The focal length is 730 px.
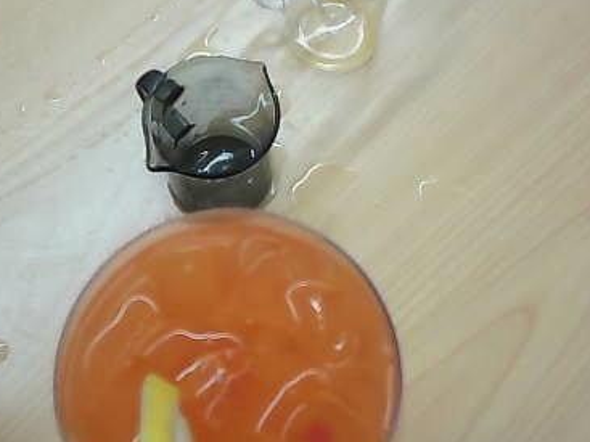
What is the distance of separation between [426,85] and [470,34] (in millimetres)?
40

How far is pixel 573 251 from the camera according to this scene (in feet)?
1.177

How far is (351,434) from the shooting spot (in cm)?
14.0

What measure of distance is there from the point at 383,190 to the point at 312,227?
0.134 feet

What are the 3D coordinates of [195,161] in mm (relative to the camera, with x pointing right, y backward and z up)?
(-50, -362, 30)

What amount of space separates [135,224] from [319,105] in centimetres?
11.3

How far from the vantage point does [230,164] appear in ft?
1.200

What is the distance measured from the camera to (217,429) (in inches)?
5.58

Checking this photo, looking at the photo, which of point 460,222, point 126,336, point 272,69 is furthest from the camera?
point 272,69

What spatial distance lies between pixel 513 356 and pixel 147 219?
184 mm

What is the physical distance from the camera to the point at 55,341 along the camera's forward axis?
332 millimetres

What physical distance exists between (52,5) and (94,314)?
0.997 feet

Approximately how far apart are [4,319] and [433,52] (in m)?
0.258

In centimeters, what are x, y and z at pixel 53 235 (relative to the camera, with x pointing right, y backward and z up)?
(-11.9, -35.2, -0.7)

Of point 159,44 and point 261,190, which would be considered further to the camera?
point 159,44

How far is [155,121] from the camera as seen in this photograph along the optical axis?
0.322 m

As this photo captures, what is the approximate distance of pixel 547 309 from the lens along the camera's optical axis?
347mm

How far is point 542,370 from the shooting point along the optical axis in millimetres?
337

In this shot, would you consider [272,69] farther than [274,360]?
Yes

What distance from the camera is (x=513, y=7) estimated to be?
1.348 ft

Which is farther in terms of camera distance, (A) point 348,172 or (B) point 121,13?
(B) point 121,13

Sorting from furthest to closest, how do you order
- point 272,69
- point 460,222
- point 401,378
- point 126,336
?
point 272,69 > point 460,222 > point 401,378 > point 126,336

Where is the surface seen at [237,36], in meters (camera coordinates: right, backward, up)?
(-0.032, -0.398, 0.100)
